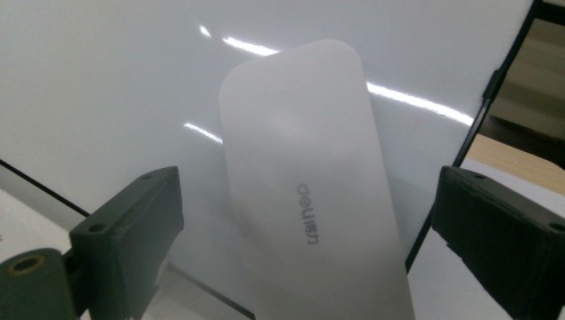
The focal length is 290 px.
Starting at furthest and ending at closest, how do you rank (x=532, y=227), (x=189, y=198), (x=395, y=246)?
(x=189, y=198) > (x=395, y=246) > (x=532, y=227)

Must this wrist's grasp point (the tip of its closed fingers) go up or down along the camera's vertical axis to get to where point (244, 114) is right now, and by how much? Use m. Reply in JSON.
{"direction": "up", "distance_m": 0.031}

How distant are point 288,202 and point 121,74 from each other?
11.6 cm

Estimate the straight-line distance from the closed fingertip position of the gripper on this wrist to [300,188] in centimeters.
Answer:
2.1

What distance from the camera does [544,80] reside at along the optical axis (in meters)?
1.176

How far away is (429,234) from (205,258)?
0.586 ft

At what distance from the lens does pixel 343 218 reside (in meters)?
0.129

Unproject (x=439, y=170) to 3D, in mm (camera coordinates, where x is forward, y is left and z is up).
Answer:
(125, -68, -4)

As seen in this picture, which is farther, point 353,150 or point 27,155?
point 27,155

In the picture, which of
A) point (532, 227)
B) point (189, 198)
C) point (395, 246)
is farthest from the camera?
point (189, 198)

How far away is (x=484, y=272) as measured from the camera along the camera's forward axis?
7.5 centimetres

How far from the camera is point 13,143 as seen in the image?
6.90 inches

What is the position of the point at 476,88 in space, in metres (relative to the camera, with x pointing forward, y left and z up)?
(0.123, -0.083, 0.031)

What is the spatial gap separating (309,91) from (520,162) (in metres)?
0.362

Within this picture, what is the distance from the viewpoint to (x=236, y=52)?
145 mm

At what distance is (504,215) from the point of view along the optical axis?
0.069 meters

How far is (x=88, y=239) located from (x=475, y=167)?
1.123 feet

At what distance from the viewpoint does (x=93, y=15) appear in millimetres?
162

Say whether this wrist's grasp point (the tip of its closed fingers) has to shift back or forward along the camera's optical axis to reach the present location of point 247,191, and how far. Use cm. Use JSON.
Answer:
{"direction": "forward", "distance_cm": 2.7}

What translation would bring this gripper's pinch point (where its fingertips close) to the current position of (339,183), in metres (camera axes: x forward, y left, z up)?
(0.017, -0.017, -0.002)

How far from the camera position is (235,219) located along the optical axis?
0.144m

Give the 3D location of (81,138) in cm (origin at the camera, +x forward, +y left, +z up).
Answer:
(16.4, 11.4, 1.3)

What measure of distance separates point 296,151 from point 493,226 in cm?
8.0

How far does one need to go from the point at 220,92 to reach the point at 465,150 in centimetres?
11.5

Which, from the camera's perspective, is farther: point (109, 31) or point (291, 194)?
point (109, 31)

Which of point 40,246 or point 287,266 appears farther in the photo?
point 40,246

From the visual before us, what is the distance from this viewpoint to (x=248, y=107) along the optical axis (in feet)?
0.457
